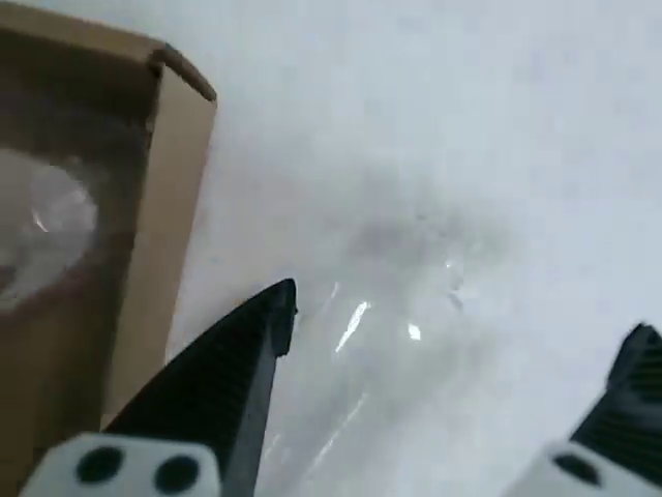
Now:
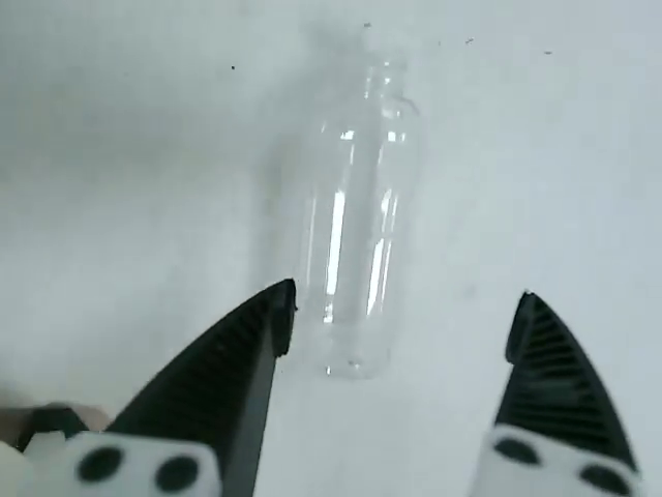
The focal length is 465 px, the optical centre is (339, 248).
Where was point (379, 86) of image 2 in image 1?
out of view
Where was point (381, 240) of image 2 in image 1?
out of view
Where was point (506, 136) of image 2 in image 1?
out of view
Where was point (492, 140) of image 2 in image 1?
out of view
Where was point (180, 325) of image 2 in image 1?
out of view
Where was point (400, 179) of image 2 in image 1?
out of view
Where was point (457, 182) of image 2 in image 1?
out of view
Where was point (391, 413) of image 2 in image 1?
out of view
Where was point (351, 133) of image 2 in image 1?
out of view
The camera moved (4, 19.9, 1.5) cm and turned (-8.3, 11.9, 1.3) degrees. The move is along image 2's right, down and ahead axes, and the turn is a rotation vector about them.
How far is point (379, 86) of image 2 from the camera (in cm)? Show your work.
Match in image 1: out of view, so can't triangulate
Depth ≈ 18.4 cm
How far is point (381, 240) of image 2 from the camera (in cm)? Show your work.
Match in image 1: out of view, so can't triangulate
Depth ≈ 19.8 cm
